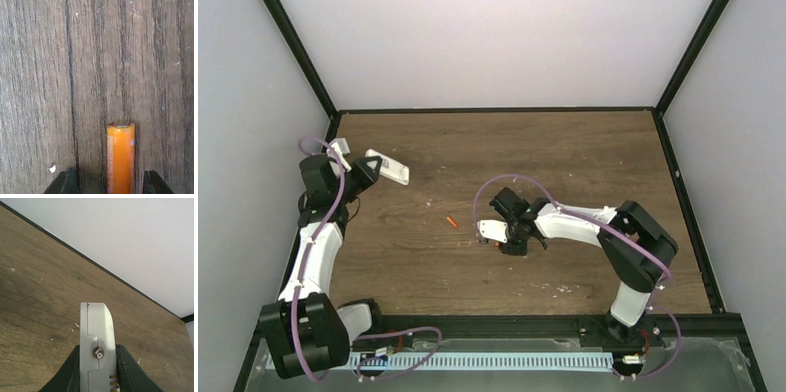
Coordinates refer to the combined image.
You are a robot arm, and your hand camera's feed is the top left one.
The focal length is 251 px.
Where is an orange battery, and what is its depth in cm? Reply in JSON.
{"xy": [120, 176], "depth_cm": 9.5}
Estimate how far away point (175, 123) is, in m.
0.10
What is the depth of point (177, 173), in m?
0.11
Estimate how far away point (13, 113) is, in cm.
9.3
